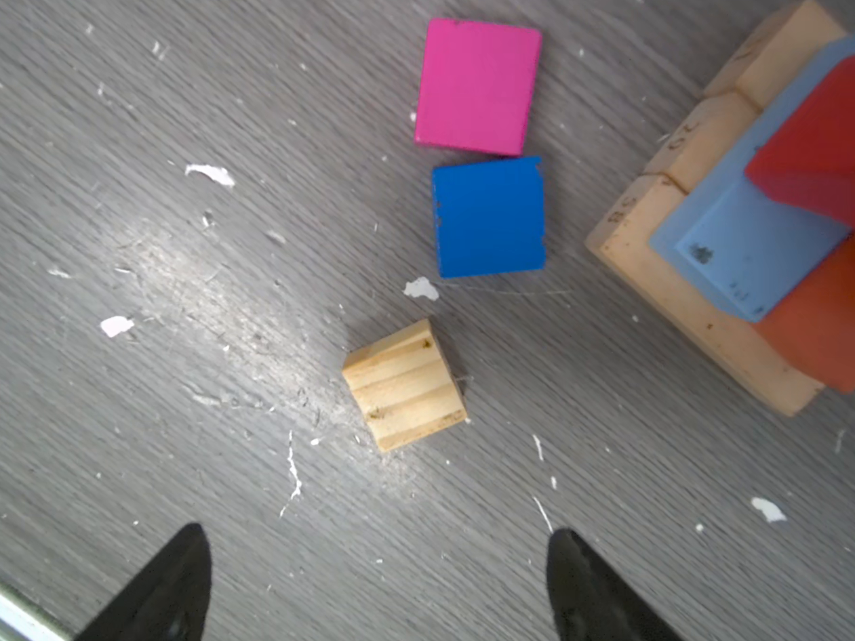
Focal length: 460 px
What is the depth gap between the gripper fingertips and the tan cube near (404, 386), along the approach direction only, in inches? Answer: 1.9 in.
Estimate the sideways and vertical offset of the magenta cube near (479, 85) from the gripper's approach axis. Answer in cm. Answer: 2.6 cm right / 7.8 cm up.
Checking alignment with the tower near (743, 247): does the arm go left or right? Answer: Right.
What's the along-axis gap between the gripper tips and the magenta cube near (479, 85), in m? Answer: 0.065 m.
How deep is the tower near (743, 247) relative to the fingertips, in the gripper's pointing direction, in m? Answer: 0.038 m.
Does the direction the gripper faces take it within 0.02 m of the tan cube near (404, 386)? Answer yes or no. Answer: Yes.
